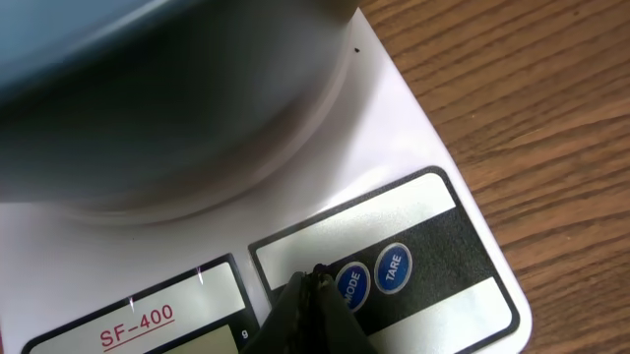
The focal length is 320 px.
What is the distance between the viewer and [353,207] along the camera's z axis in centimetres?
10.3

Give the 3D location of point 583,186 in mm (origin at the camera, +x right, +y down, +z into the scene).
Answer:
(103, 3, 122)

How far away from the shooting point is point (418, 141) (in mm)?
109

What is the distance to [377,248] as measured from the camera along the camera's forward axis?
100 millimetres

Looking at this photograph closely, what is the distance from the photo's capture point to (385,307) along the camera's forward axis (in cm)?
9.7

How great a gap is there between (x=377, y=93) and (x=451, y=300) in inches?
2.84

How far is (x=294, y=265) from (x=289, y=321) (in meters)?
0.03

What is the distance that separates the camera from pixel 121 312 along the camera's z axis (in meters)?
0.10

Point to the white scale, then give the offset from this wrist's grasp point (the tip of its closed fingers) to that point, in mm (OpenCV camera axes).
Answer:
[413, 127], offset (35, -51, 15)

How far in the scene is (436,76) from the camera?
5.58 inches

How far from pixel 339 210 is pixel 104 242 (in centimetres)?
7.6

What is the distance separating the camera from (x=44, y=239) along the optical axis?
0.340 ft

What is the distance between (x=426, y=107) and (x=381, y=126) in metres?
0.04

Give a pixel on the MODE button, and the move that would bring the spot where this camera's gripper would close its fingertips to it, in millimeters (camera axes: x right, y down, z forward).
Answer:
(350,284), offset (12, -1, 3)

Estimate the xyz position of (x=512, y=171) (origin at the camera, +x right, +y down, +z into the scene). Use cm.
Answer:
(7.8, -0.3, 12.6)

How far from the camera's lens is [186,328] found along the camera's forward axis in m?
0.10

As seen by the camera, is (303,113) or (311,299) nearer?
(311,299)
